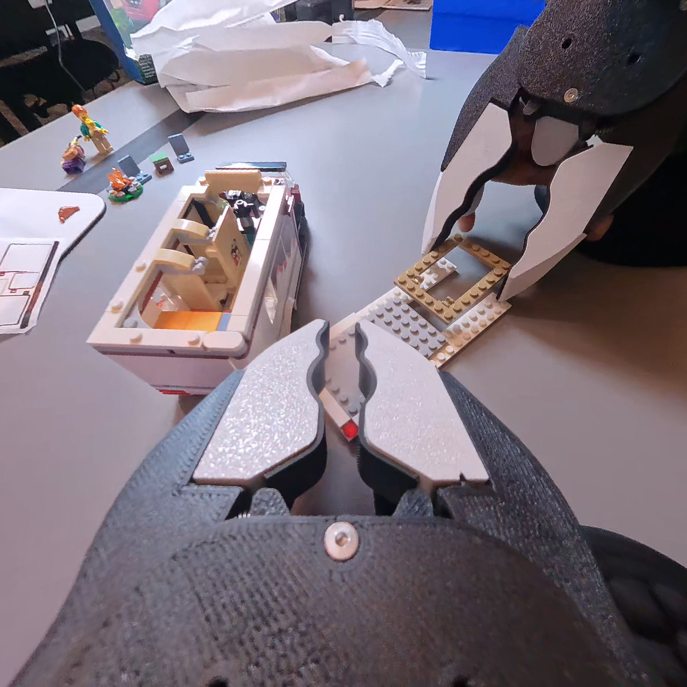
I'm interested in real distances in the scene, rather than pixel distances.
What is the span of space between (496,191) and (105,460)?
36.3 centimetres

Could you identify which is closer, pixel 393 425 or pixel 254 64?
pixel 393 425

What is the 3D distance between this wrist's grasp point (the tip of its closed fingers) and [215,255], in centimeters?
8.3

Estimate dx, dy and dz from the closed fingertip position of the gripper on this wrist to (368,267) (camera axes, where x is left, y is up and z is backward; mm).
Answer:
(-20, 51, -84)

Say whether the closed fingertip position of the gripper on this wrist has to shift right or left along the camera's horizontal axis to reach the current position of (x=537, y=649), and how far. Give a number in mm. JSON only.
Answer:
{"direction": "right", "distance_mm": 27}

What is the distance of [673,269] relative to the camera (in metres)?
0.21

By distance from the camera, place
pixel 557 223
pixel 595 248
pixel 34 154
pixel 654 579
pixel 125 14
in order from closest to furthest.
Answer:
pixel 654 579 < pixel 557 223 < pixel 595 248 < pixel 34 154 < pixel 125 14

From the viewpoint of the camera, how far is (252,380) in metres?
0.09

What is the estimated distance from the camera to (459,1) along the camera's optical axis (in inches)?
20.04

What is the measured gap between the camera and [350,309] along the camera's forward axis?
8.14 inches

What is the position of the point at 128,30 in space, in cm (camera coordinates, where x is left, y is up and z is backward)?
(29.9, 43.4, -40.0)

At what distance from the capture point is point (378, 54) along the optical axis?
481 millimetres

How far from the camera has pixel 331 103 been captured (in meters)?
0.39

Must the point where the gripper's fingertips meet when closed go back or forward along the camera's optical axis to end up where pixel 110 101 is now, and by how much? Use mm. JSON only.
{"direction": "forward", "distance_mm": 273}

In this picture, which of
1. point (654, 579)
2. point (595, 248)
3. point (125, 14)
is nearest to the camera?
point (654, 579)

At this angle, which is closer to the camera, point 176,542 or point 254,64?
point 176,542

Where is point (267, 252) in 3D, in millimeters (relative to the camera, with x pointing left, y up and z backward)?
(38, 45, -144)

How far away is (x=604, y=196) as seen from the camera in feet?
0.49

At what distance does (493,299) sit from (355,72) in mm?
415

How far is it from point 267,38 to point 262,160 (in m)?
0.19

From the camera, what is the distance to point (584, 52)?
0.454 feet

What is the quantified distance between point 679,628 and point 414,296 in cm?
17.5

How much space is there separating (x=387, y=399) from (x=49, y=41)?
7.960 feet

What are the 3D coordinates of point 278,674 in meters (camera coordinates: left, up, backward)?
(0.008, -0.042, -0.037)

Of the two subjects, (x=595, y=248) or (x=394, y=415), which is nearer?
(x=394, y=415)

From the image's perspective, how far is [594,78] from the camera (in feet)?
0.45

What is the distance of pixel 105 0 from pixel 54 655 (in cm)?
64.8
